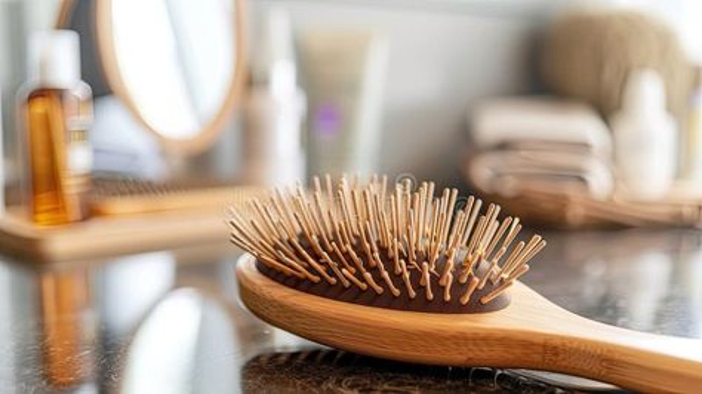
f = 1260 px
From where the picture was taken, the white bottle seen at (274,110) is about 116.4 centimetres away.
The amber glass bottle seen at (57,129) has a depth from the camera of 100.0 centimetres.
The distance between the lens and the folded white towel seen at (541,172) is 120.7 centimetres.
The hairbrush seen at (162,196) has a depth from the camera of 107.2 centimetres.
